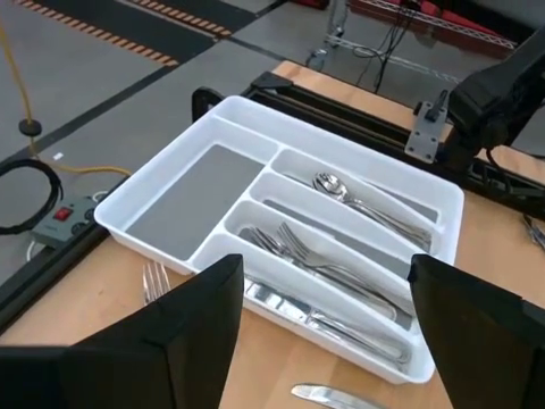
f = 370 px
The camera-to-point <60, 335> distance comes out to 367 mm.
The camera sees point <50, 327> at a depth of 370 mm.
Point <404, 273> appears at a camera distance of 452 mm.
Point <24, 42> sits 2290 mm from the camera.
